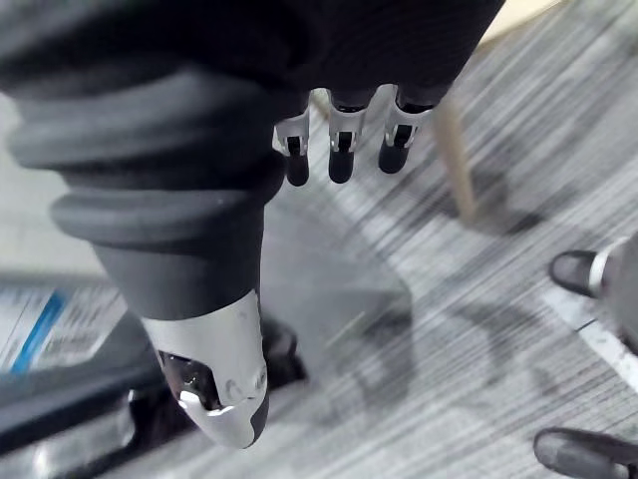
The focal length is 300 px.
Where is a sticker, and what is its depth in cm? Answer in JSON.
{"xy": [52, 328], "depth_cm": 16.6}
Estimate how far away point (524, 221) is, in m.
0.535
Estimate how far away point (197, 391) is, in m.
0.068
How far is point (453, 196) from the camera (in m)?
0.596
